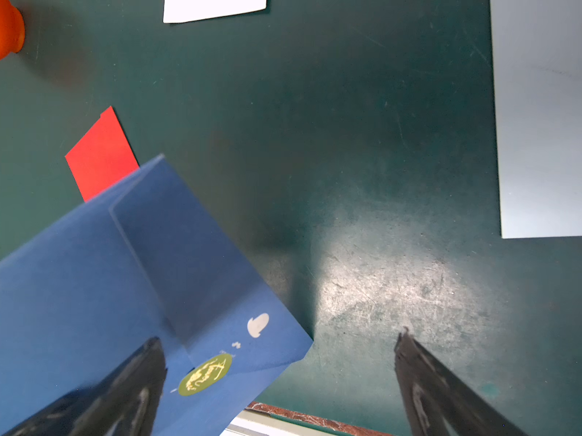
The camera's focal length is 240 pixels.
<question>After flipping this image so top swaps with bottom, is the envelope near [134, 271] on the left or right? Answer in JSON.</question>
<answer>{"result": "left"}</answer>
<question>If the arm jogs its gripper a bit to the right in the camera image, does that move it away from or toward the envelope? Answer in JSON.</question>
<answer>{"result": "away from"}</answer>
